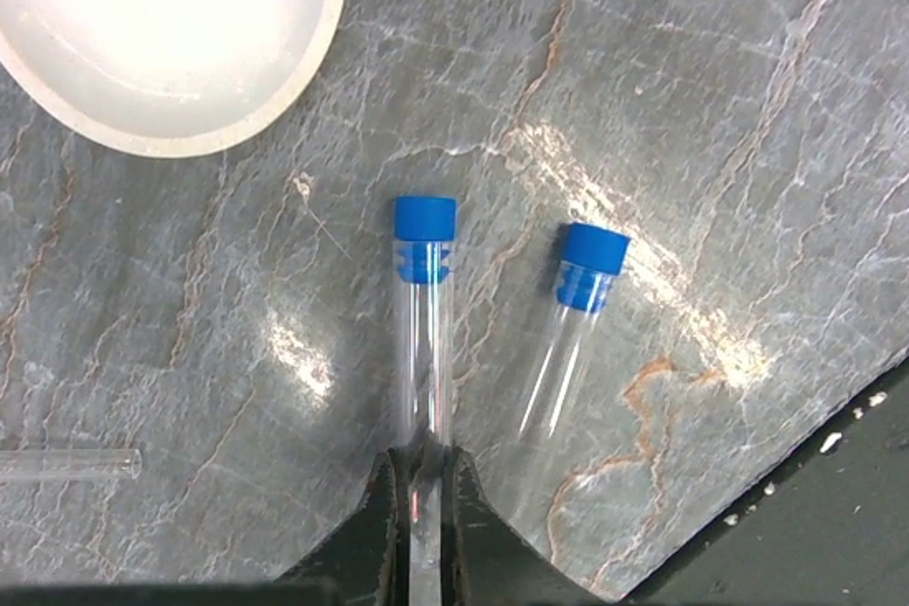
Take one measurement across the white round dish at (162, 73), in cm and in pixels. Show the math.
True size ~ 5.2 cm
Edges: (10, 73), (314, 73)
Size in pixels = 314 - 10 = 304 px
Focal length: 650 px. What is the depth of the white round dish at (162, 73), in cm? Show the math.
Depth = focal length * true size / size in pixels = 650 * 5.2 / 304 = 11.1 cm
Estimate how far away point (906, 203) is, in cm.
14.1
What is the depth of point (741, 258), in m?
0.143
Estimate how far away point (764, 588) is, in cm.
16.3
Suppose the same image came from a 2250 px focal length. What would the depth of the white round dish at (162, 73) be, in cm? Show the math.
Depth = focal length * true size / size in pixels = 2250 * 5.2 / 304 = 38.5 cm
